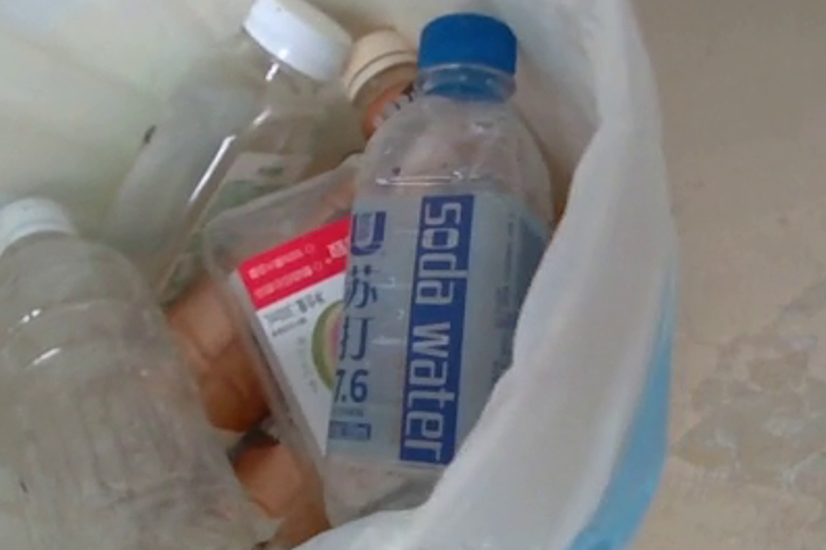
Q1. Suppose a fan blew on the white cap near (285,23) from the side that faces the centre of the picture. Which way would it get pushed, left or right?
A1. left

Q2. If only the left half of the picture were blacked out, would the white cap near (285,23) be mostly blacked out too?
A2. yes

